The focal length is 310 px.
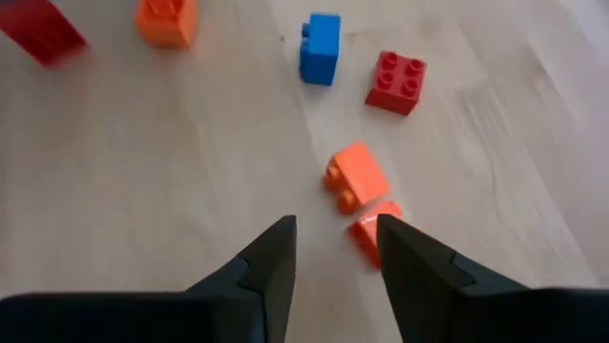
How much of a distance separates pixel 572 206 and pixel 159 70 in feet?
0.95

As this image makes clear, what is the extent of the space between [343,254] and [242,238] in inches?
2.34

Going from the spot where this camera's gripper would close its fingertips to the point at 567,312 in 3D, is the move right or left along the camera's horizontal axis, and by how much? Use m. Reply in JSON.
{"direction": "right", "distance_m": 0.020}

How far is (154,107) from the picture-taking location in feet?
0.67

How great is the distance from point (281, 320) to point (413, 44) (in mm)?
221

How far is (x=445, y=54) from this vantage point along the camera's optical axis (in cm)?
23.1

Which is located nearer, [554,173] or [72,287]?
[72,287]

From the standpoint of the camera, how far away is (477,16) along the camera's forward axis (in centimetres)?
24.4

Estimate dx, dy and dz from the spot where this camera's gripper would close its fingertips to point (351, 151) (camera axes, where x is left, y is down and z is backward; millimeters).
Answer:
(-14, -30, -59)

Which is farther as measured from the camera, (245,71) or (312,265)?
(245,71)

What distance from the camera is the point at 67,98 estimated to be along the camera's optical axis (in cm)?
20.1

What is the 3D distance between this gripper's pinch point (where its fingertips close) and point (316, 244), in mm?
76

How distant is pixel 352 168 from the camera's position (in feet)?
0.54

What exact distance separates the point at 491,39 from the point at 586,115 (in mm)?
87

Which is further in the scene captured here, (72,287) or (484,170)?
(484,170)

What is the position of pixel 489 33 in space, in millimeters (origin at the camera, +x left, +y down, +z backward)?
(-143, -109, -239)

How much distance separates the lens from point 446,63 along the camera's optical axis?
0.748ft

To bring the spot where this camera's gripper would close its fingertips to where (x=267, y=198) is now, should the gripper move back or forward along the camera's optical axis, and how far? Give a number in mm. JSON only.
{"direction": "forward", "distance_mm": 79}

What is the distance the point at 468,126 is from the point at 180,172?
194 mm

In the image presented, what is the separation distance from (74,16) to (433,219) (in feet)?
0.94

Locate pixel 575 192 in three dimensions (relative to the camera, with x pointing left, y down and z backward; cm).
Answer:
(-17.6, 1.3, -20.1)

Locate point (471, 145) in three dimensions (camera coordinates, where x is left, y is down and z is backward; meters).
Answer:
(-0.111, -0.019, -0.208)

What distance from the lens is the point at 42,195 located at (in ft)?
0.59

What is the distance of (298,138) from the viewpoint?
0.662ft

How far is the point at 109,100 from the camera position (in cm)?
20.2
